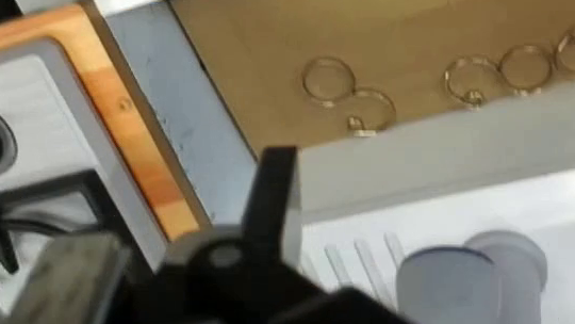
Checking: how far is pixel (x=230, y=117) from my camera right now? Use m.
Approx. 0.552m.
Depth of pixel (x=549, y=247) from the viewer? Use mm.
Approx. 424mm.
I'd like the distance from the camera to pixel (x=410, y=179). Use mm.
Approx. 461mm.
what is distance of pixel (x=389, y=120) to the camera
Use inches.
Approx. 20.8in.
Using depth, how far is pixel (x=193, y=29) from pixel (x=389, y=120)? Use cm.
Approx. 14.4cm.
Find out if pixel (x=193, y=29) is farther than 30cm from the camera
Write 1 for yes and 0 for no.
1
